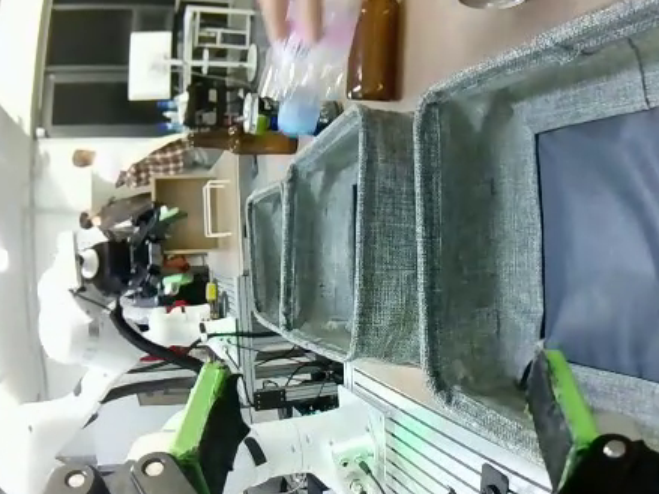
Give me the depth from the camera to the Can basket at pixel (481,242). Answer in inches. about 15.6 inches
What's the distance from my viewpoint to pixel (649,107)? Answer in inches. about 10.4 inches
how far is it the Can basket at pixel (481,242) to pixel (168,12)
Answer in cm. about 588.3 centimetres
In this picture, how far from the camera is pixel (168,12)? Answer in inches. about 211.6 inches
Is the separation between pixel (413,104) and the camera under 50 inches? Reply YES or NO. YES
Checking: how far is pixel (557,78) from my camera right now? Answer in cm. about 31.0 centimetres
